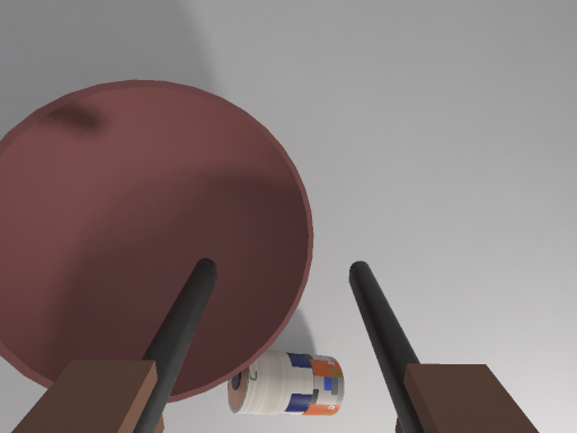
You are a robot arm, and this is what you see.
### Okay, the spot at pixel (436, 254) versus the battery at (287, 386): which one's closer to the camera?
battery at (287, 386)

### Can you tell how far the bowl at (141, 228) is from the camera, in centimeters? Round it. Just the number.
16

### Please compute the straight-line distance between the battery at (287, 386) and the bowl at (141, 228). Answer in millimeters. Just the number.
114

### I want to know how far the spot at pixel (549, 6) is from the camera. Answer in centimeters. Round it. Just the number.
30

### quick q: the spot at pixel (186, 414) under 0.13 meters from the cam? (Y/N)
N

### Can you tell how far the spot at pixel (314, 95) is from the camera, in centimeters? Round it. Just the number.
21

